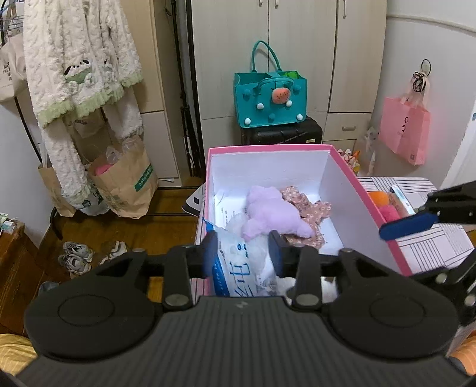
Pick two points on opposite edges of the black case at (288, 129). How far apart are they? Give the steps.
Actual size ~ 36.6 cm
Edges: (240, 131), (322, 129)
Size in the image = sqrt((322 - 240)**2 + (131 - 129)**2) = 82 px
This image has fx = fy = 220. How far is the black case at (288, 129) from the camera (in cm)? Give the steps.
Depth = focal length * actual size / size in the image = 220 * 36.6 / 82 = 98.2 cm
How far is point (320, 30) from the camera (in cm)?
81.2
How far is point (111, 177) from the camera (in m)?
0.84
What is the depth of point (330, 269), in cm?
9.3
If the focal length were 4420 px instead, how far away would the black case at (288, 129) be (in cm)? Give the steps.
Depth = focal length * actual size / size in the image = 4420 * 36.6 / 82 = 1972.8 cm
